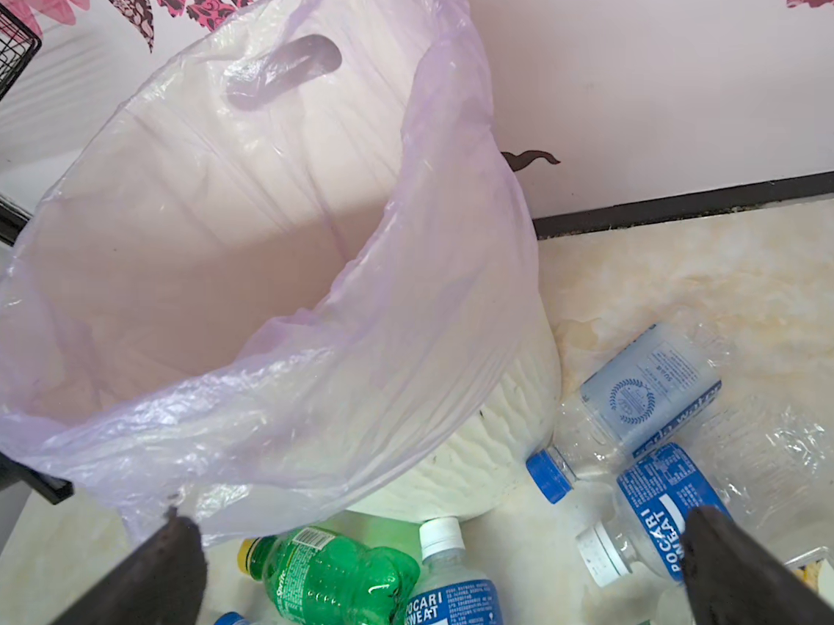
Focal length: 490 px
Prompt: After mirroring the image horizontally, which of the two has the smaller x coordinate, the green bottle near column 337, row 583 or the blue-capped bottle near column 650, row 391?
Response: the blue-capped bottle

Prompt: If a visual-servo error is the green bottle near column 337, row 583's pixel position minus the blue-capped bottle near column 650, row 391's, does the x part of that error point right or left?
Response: left

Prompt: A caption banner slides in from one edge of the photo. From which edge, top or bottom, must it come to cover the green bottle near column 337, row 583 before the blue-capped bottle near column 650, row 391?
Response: bottom

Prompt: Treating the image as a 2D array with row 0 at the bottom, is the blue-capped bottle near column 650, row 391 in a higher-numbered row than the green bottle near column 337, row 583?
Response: yes

